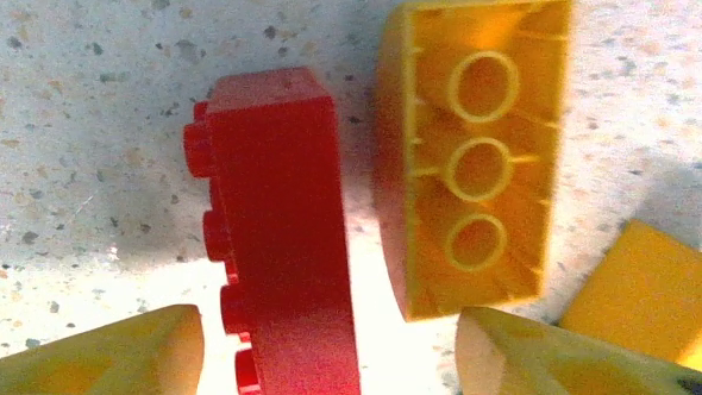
- required lateral move for the yellow lego @ <470, 71>: right
- forward distance from the fingertips along the tool axis to the yellow lego @ <470, 71>: 0.8 in
